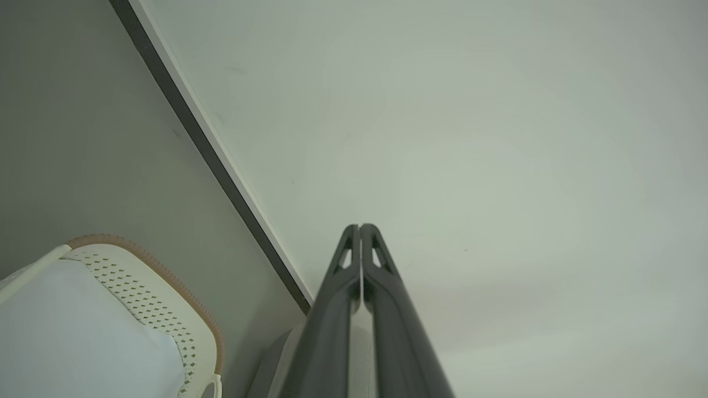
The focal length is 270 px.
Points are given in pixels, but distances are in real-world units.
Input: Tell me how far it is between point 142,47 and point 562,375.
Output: 1760 millimeters.
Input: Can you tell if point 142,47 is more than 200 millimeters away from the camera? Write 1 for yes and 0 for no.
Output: 1
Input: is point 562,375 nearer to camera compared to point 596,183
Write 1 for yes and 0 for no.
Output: 0
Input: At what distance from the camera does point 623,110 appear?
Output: 532 millimeters.
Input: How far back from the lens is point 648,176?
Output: 596 millimeters.
